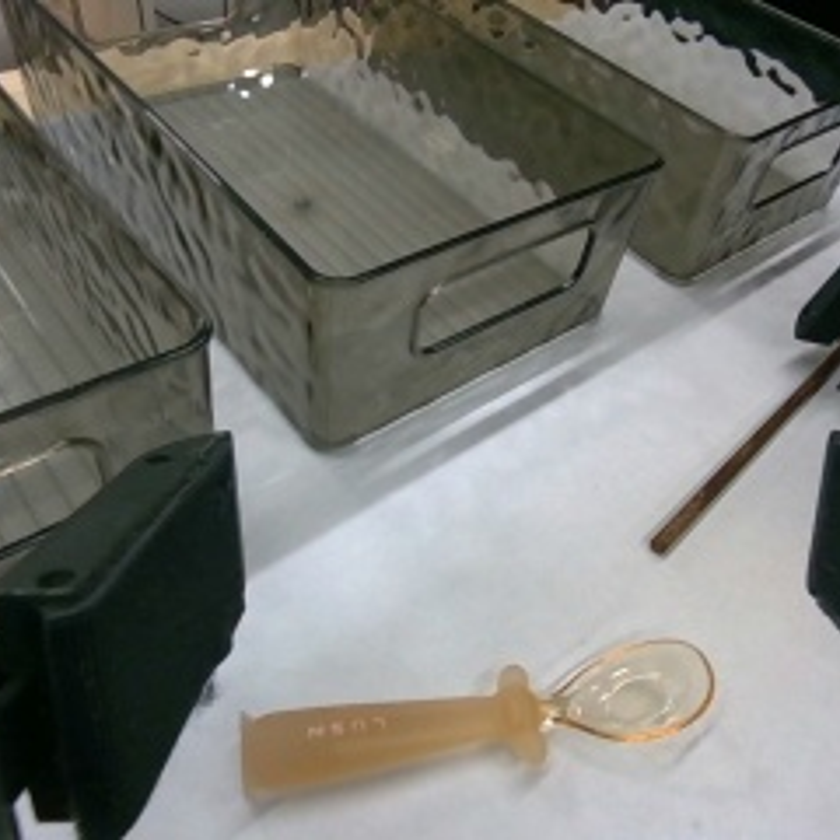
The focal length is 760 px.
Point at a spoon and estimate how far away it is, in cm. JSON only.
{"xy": [635, 694], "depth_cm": 22.2}
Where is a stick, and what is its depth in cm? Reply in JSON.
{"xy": [684, 519], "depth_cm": 26.5}
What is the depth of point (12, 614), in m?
0.063
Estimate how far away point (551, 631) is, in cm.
23.1
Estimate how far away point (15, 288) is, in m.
0.288
